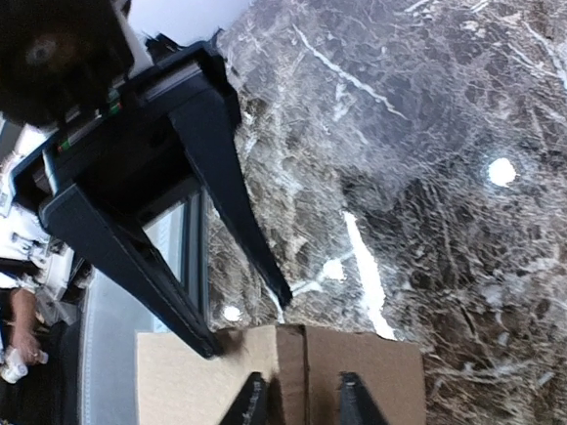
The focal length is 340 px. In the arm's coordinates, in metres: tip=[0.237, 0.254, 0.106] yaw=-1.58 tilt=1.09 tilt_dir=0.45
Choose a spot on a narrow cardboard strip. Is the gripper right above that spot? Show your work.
Narrow cardboard strip: pixel (291, 372)
Spot straight below the gripper: (304, 386)
Offset right in the picture ~ -0.001 m
Offset up in the picture ~ 0.004 m
Picture right, in the arm's axes = (cos(yaw), sin(yaw)) = (cos(-1.58), sin(-1.58)) = (-0.009, -1.000)
Picture up, in the arm's axes = (-sin(yaw), cos(yaw)) = (1.000, -0.009)
Move = offset right * picture right + offset up * picture up = -0.001 * (-0.009, -1.000) + 0.004 * (1.000, -0.009) = (0.004, 0.001) m
New position = tip + move = (0.237, 0.254) + (0.004, 0.001) = (0.241, 0.255) m
Length of the move = sqrt(0.004**2 + 0.001**2) = 0.004 m
Lined up (within 0.02 m)? 0.004 < 0.02, so yes
